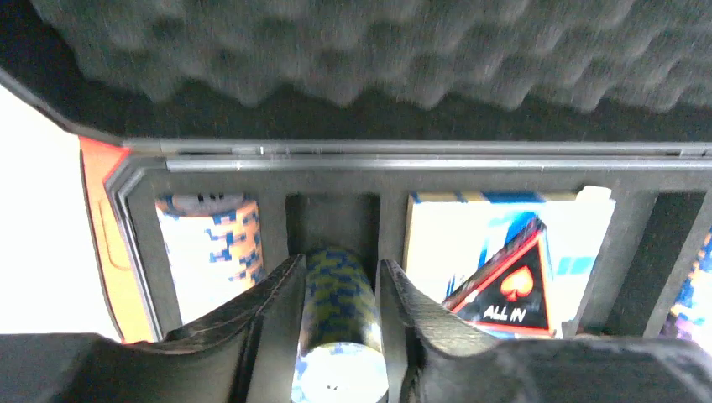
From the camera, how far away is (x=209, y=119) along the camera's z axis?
5.09 inches

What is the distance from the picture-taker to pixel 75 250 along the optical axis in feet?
0.68

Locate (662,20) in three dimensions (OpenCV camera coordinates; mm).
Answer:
(96, -58, 114)

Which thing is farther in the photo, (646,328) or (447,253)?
(646,328)

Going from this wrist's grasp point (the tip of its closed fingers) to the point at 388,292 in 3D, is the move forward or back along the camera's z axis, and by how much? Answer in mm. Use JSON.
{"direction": "back", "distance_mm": 41}

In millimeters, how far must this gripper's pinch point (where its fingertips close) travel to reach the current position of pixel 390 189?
36

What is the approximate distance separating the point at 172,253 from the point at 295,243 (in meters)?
0.05

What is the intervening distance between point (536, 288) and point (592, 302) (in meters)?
0.09

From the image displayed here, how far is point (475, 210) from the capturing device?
5.88 inches

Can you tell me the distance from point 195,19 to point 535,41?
0.348 feet

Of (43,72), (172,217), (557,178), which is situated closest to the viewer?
(43,72)

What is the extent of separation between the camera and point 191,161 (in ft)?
0.45

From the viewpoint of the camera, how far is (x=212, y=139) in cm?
13.0

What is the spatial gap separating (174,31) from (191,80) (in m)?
0.02

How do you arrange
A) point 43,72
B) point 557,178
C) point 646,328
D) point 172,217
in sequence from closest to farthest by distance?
point 43,72, point 172,217, point 557,178, point 646,328

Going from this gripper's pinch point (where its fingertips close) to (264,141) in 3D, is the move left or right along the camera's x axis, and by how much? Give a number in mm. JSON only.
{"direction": "left", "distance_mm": 27}

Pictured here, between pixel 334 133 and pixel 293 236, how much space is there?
0.06 metres

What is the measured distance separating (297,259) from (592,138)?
125mm

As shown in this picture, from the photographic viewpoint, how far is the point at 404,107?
5.40 inches

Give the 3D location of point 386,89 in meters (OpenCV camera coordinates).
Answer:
(0.010, -0.042, 0.133)

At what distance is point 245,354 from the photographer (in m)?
0.07

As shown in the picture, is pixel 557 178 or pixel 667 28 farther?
pixel 557 178

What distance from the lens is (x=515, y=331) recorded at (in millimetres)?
172

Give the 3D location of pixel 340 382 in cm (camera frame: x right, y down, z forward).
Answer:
(-0.6, 5.7, 11.4)

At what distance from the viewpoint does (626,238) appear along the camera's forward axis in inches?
7.91

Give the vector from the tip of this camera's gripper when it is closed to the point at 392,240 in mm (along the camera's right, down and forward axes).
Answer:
(22, -8, 14)

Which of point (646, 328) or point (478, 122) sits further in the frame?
point (646, 328)
